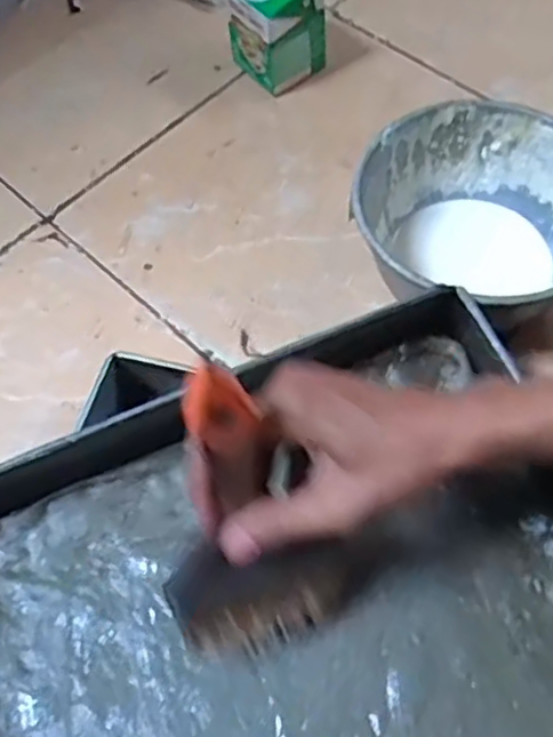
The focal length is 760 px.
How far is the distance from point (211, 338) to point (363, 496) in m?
0.314

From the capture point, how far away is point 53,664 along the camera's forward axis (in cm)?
47.7

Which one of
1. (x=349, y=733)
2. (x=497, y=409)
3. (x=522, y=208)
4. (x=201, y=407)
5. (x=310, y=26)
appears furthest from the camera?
(x=310, y=26)

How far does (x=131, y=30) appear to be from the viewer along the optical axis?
854 mm

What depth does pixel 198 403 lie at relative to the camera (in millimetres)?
325

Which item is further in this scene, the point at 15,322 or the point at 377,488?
the point at 15,322

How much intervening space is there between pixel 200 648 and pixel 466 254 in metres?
0.398

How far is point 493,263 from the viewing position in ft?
2.171

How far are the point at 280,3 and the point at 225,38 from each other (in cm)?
13.6

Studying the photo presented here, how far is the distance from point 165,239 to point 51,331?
0.134 m

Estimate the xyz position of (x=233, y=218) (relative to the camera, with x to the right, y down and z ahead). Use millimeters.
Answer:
(-40, -142, 716)

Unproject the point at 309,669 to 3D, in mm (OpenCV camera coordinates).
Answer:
(20, 180, 465)

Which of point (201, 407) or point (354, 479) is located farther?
point (354, 479)

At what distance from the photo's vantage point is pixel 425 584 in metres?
0.485

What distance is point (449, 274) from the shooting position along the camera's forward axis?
0.663 metres

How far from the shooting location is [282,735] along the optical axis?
0.451 meters

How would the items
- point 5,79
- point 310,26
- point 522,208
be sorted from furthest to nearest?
point 5,79, point 310,26, point 522,208

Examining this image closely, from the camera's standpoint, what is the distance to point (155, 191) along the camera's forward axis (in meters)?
0.739

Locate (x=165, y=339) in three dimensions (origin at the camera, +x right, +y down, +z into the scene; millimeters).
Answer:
(-95, -25, 654)

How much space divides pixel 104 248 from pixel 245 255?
13.3 cm

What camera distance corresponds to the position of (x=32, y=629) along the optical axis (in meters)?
0.488

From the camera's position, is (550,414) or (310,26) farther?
(310,26)

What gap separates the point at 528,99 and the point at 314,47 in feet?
0.745
